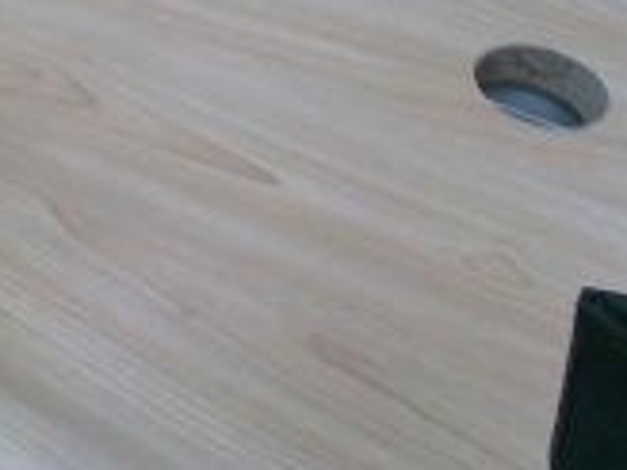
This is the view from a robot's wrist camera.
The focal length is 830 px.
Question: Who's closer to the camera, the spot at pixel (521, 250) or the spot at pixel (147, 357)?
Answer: spot at pixel (147, 357)

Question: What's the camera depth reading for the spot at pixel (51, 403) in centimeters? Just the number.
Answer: 21.1

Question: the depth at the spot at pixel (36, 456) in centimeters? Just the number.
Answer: 20.0

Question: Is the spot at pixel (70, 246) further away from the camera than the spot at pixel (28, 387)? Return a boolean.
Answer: true

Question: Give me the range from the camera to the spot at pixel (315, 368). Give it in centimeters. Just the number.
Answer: 23.6

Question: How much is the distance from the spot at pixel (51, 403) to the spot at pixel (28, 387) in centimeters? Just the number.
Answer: 0.8

